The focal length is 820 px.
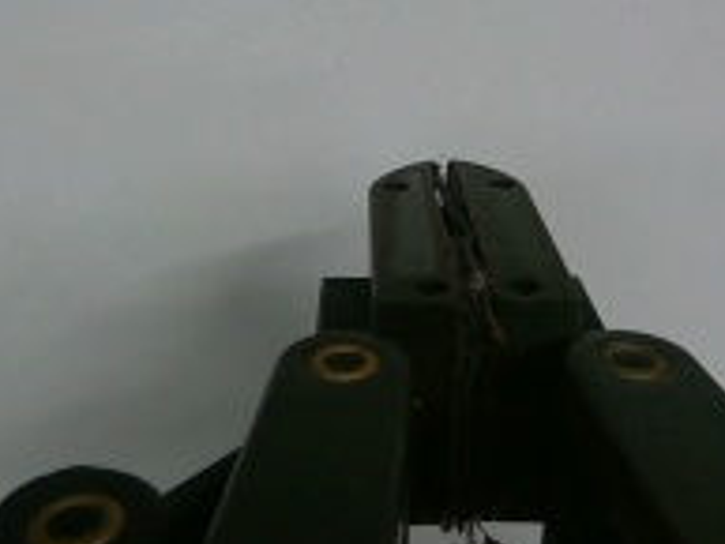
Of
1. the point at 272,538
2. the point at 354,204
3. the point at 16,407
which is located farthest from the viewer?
the point at 354,204

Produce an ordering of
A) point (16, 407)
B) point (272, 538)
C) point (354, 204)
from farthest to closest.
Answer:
point (354, 204) > point (16, 407) > point (272, 538)

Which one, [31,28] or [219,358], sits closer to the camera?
[219,358]

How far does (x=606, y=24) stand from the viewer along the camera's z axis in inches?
6.68

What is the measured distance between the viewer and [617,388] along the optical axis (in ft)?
0.23

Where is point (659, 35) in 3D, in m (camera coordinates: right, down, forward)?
(0.063, -0.051, 0.170)

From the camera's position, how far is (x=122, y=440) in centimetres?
12.1

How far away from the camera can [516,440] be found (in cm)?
8.2

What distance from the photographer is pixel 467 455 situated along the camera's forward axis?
0.271 feet

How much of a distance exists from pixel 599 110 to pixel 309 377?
4.26 inches

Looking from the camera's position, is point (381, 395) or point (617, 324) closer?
point (381, 395)

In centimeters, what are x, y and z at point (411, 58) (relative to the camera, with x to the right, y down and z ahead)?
(1.0, -4.3, 16.0)

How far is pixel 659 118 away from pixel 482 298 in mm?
96

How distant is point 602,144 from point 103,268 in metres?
0.09

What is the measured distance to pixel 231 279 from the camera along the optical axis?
135mm

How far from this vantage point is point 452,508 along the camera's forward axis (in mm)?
84

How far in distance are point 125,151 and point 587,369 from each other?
0.10 meters

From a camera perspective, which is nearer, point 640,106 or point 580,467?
point 580,467

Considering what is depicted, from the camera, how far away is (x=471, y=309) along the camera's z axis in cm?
8.3

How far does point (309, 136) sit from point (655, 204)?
6.5 cm

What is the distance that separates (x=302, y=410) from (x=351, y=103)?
0.10 meters

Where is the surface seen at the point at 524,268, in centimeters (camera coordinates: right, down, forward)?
(1.7, -0.1, 8.5)

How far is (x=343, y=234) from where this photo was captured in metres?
0.14
